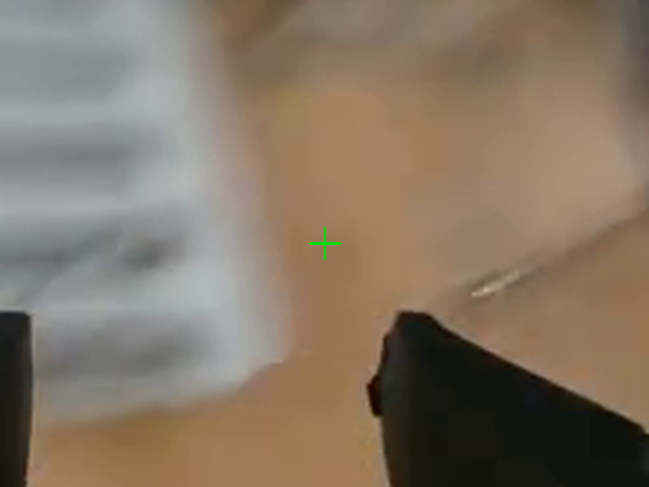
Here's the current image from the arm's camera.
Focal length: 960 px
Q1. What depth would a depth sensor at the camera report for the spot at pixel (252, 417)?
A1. Roughly 48.1 cm.

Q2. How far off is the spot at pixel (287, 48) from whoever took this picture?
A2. Roughly 60.9 cm.

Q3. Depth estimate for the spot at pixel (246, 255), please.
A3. Depth: 52.3 cm.

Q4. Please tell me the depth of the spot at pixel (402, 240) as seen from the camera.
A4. Somewhere near 56.9 cm.

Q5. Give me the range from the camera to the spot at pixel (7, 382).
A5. Approximately 8.4 cm.

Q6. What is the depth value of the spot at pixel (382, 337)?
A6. Depth: 53.2 cm.

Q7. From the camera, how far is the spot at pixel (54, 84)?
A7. It's roughly 50.9 cm from the lens.

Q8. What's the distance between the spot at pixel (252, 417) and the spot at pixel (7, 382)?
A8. I'd say 40.4 cm.

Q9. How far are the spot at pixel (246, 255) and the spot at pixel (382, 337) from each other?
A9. I'd say 8.5 cm.

